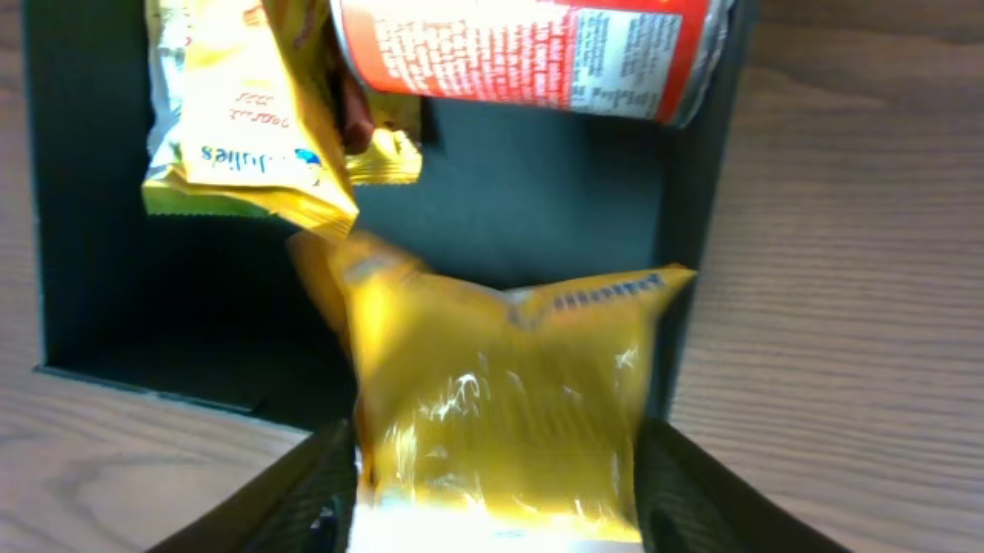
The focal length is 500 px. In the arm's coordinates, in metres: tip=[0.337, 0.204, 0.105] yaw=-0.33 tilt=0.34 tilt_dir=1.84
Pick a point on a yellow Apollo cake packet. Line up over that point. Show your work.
Yellow Apollo cake packet: pixel (531, 489)
Where the gripper would land: (486, 457)
Error right in the image ≈ 0.009 m
Error up in the image ≈ 0.000 m
Image right, in the arm's axes = (cos(yaw), sin(yaw)) = (cos(-0.33), sin(-0.33)) = (0.946, -0.324)
Image up, in the arm's axes = (-sin(yaw), cos(yaw)) = (0.324, 0.946)
Move = error right × image right + error up × image up = 0.009 × (0.946, -0.324) + 0.000 × (0.324, 0.946) = (0.009, -0.003) m
Goal = tip + move = (0.337, 0.204) + (0.009, -0.003) = (0.346, 0.201) m
Length of the move = √(0.009² + (-0.003)²) = 0.009 m
Lined up to begin with (within 0.02 m)? 0.009 < 0.02, so yes
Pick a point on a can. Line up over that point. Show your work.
Can: pixel (589, 56)
Where the gripper would land: (486, 457)
Error right in the image ≈ 0.017 m
Error up in the image ≈ 0.086 m
Image right, in the arm's axes = (cos(yaw), sin(yaw)) = (cos(-0.33), sin(-0.33)) = (0.946, -0.324)
Image up, in the arm's axes = (-sin(yaw), cos(yaw)) = (0.324, 0.946)
Move = error right × image right + error up × image up = 0.017 × (0.946, -0.324) + 0.086 × (0.324, 0.946) = (0.044, 0.076) m
Goal = tip + move = (0.337, 0.204) + (0.044, 0.076) = (0.381, 0.280) m
Length of the move = √(0.044² + 0.076²) = 0.088 m
Lined up to begin with (within 0.02 m)? 0.088 ≥ 0.02, so no
